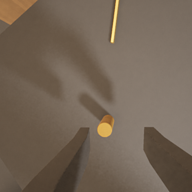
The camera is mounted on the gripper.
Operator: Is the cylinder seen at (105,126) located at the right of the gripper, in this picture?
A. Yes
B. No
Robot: B.
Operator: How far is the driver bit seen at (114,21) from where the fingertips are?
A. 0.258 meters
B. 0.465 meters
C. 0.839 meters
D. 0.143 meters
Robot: D.
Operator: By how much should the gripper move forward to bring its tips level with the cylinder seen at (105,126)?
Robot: 0.019 meters.
